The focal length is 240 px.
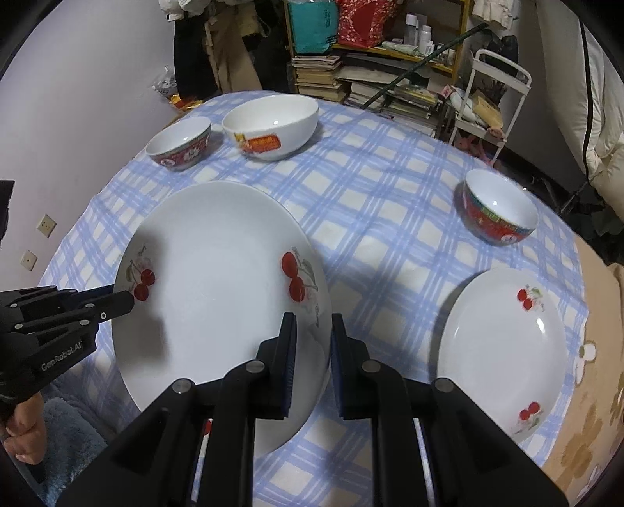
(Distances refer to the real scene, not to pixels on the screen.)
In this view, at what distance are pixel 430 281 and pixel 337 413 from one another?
155 mm

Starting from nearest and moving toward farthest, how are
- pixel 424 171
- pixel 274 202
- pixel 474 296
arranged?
pixel 274 202, pixel 474 296, pixel 424 171

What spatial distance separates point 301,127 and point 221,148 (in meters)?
0.152

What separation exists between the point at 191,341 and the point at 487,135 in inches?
35.93

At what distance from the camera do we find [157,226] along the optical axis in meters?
0.163

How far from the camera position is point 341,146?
31.8 centimetres

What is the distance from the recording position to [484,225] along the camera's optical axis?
211 millimetres

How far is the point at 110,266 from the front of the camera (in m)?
0.254

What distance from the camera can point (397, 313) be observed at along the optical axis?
0.211m

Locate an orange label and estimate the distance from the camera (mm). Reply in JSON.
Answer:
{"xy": [264, 144], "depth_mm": 265}

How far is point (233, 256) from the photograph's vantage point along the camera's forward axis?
0.161 metres

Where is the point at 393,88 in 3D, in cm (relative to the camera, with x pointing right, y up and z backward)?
(33.5, 69.1, -75.6)

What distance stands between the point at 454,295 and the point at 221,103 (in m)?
0.585

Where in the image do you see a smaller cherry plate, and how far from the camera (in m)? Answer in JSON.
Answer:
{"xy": [503, 347], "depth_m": 0.177}

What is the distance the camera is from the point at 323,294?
0.114 meters

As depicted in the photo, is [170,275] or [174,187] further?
[174,187]

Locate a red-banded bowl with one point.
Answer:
(499,215)

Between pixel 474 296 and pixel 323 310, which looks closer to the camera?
pixel 323 310

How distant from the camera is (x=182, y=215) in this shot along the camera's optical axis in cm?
16.3

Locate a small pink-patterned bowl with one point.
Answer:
(181, 142)

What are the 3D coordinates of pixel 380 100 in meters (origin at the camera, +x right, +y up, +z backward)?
(0.296, 0.672, -0.833)
